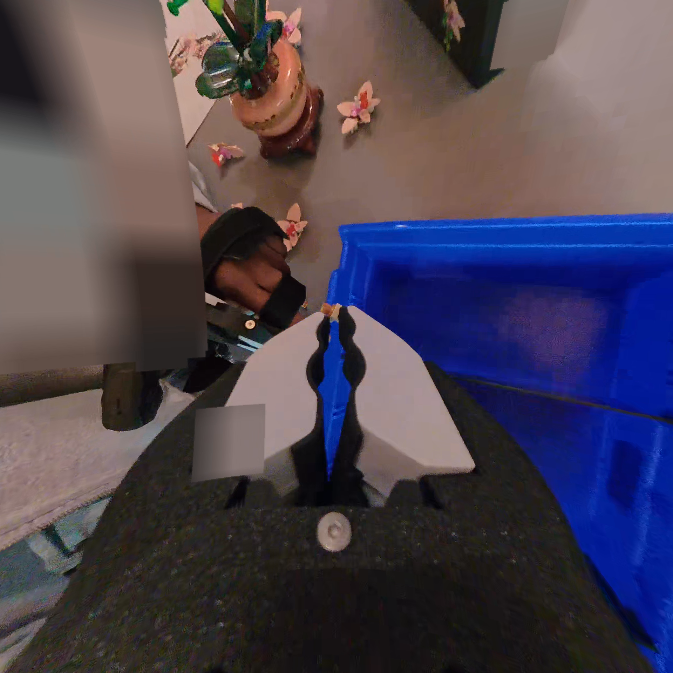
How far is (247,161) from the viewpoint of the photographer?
0.365 m

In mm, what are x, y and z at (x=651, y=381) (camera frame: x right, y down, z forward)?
(206, 29, 185)

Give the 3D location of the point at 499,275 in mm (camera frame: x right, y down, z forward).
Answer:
(137, -51, 237)

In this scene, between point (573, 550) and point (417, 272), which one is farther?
point (417, 272)

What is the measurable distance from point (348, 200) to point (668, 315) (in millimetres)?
275

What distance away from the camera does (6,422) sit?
256 millimetres

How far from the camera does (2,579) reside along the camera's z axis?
175 mm

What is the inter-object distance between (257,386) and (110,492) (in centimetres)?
28.1

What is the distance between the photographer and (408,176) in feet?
0.955

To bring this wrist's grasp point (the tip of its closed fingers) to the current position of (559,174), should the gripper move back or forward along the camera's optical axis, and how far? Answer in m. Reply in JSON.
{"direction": "forward", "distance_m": 0.102}

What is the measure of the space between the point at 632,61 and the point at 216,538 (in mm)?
411

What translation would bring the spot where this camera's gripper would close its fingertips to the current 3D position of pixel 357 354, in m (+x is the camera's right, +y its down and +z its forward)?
(0.009, 0.017, -0.046)

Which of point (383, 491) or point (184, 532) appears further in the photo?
point (383, 491)

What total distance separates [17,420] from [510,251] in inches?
17.36

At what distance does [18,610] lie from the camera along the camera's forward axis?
16.4 cm

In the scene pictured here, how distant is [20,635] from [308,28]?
23.02 inches

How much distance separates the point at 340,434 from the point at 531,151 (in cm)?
30.1

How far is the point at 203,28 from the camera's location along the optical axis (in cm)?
40.0

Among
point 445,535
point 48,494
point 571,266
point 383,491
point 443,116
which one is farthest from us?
point 443,116

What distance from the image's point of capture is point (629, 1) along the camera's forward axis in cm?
23.2

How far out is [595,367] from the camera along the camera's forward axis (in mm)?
226

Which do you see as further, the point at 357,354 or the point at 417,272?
the point at 417,272

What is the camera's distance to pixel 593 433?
223 millimetres

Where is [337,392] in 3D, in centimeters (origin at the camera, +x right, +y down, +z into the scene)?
(0.1, 4.2, 21.3)

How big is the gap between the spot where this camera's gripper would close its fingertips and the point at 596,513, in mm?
256

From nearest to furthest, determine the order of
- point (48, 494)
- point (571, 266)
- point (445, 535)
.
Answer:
point (445, 535) < point (571, 266) < point (48, 494)

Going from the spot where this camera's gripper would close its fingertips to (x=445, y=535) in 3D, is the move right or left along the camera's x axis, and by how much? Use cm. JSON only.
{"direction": "right", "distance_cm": 2.0}
